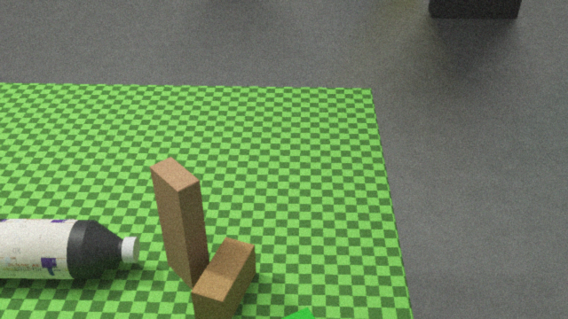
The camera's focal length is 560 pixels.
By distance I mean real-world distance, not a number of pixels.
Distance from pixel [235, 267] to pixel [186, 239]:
6.3 centimetres
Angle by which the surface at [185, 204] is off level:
89°
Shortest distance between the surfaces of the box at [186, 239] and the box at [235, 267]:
0.8 centimetres
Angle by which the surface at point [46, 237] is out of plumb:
67°
